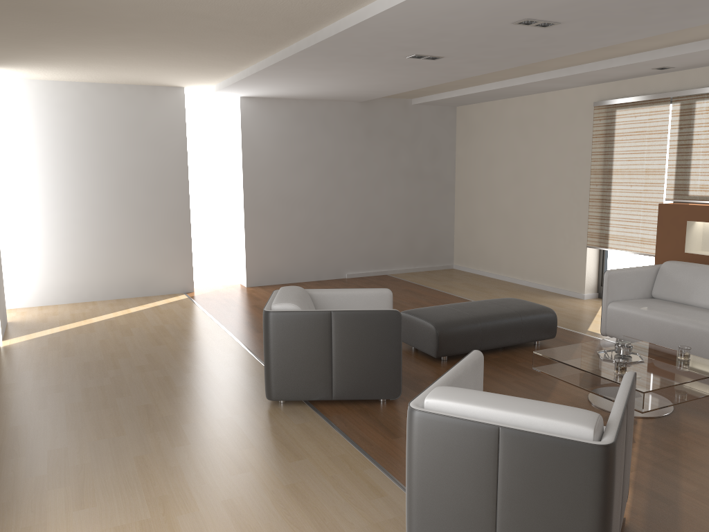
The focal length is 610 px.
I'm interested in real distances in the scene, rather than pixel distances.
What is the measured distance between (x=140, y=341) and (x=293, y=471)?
3.00 m

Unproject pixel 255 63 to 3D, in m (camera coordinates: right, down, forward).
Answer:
(-0.97, -1.97, 5.97)

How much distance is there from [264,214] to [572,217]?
3.96 meters

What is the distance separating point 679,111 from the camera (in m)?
6.10

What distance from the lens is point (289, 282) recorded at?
8596 mm

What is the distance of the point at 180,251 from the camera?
7875mm

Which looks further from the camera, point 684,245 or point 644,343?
point 684,245

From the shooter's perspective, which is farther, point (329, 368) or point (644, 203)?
point (644, 203)

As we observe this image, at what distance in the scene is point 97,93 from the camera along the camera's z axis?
7.21 metres

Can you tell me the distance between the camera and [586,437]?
82.3 inches

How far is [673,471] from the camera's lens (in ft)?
10.5

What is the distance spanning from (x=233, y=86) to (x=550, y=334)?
4.40 m

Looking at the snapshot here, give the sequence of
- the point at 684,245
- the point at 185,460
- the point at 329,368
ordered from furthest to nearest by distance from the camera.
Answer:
the point at 684,245 → the point at 329,368 → the point at 185,460

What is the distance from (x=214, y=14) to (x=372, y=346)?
244 cm

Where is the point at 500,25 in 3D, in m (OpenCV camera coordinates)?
(0.98, -1.61, 4.11)

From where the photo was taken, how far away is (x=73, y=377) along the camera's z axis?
15.5 feet

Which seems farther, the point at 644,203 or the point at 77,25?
the point at 644,203

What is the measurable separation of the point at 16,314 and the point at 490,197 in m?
6.26

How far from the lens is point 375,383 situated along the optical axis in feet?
13.3

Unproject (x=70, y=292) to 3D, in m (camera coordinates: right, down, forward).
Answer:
(-3.41, 0.32, 7.37)

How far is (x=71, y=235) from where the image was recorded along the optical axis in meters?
7.29

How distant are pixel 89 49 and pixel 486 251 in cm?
589

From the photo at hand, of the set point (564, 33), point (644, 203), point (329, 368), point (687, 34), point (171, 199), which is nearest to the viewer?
point (329, 368)
